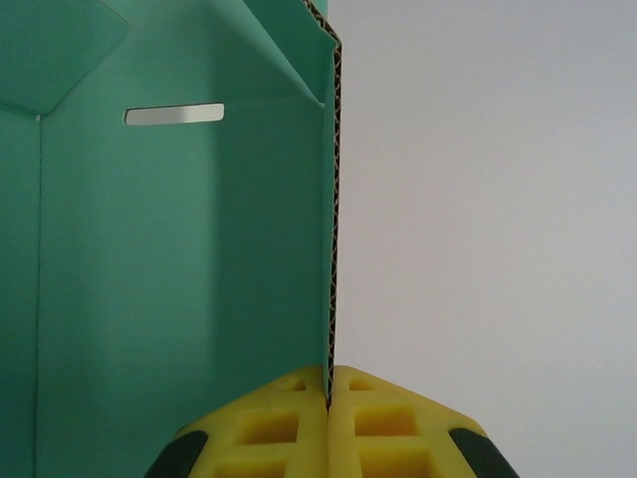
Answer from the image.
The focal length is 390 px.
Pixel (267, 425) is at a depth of 0.072m.
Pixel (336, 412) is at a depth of 0.069m.
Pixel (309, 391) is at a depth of 0.078m.
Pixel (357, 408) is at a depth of 0.071m.
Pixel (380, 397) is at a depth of 0.074m.
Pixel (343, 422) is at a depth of 0.066m.
